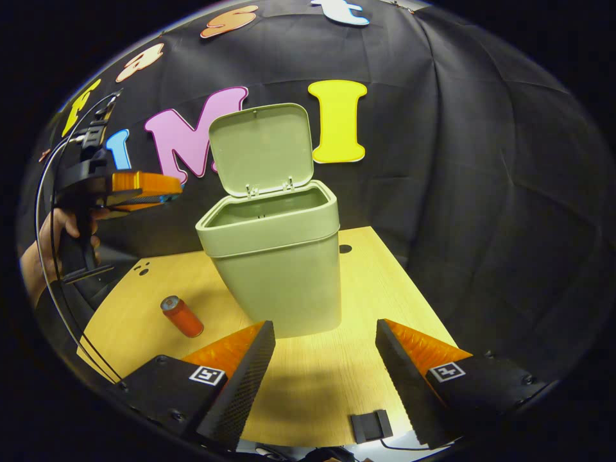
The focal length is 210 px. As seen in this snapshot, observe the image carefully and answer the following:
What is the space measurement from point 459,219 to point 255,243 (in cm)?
65.8

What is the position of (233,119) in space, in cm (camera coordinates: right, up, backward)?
(-14.5, 24.1, -32.3)

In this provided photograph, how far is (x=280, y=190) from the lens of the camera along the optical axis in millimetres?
424

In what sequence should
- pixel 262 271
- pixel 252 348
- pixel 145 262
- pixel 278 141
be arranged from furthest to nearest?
1. pixel 145 262
2. pixel 278 141
3. pixel 262 271
4. pixel 252 348

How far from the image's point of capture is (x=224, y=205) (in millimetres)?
380

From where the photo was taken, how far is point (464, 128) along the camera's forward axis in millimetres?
424

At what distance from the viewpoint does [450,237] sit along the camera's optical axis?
0.614m

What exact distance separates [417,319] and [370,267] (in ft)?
0.763

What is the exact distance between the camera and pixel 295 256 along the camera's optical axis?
0.274 meters

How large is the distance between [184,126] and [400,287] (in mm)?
798

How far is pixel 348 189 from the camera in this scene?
0.666 m

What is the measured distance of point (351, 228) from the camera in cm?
77.2

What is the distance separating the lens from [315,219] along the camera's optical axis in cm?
25.3

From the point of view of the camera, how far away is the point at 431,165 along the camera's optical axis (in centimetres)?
61.3

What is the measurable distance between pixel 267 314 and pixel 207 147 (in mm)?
544

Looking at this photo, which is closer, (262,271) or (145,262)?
(262,271)

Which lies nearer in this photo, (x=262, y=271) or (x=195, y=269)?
(x=262, y=271)

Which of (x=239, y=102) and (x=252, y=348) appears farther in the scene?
(x=239, y=102)

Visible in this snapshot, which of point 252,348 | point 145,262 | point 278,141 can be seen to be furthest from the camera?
point 145,262

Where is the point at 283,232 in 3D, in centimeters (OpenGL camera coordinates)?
(-3.0, -0.2, -25.3)

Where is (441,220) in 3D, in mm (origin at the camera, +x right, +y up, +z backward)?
(483, 48, -637)

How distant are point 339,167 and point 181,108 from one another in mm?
560

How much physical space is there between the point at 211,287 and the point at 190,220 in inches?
12.14
